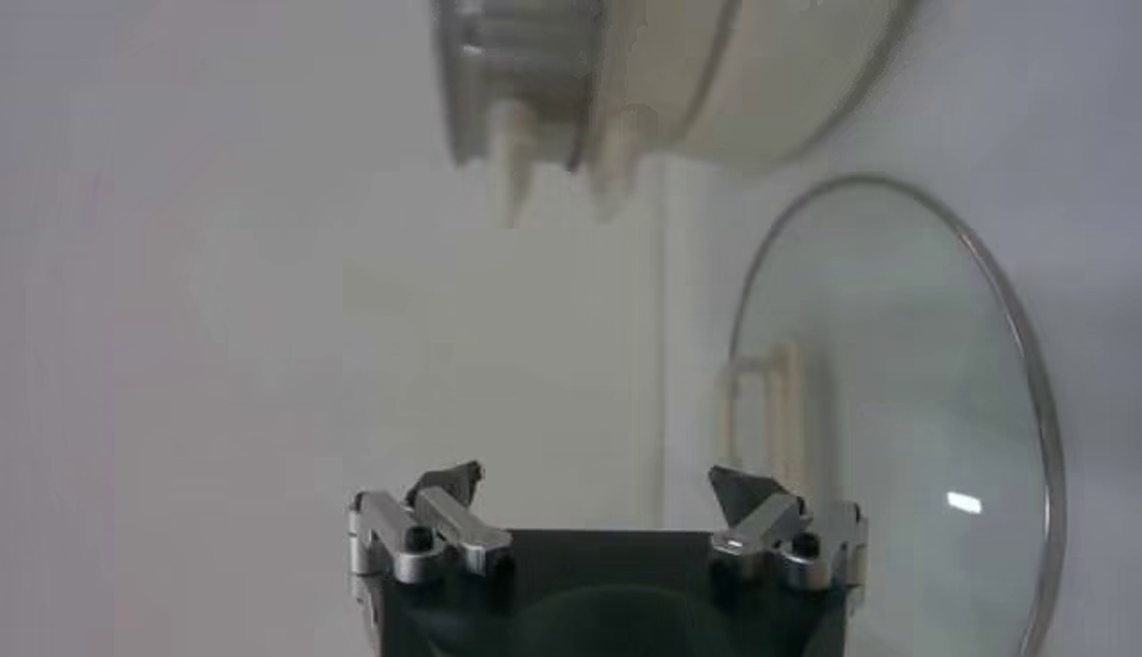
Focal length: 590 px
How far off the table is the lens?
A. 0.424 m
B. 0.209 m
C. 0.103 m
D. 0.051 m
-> B
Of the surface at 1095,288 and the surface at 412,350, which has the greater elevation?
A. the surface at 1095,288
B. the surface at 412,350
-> B
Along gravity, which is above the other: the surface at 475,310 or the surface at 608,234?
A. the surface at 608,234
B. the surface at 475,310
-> B
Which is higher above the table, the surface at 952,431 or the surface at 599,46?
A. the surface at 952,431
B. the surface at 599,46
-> B
